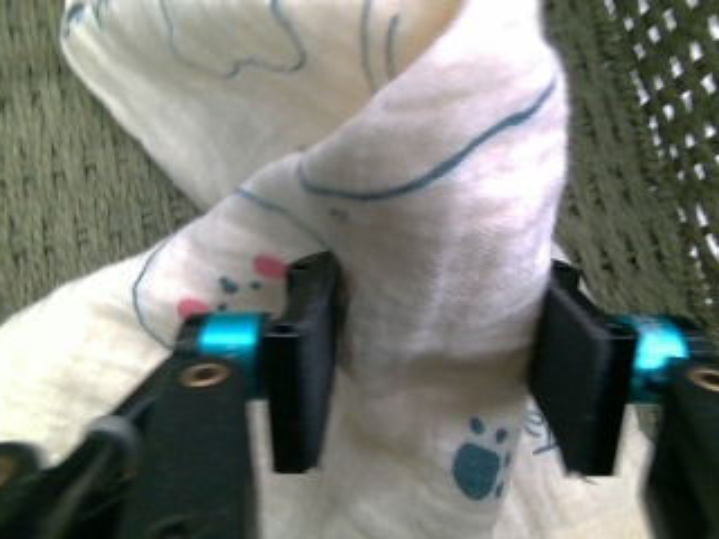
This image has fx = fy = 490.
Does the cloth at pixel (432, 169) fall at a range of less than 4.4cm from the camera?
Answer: nope
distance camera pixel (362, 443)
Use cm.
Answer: 11.3cm
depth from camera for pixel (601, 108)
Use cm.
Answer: 17.1cm
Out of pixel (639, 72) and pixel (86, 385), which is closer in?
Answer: pixel (86, 385)
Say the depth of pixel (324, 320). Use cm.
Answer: 9.0cm
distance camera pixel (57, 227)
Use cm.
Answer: 16.3cm
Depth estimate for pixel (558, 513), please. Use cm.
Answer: 14.2cm
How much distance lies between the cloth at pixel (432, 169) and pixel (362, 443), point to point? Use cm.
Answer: 6.6cm
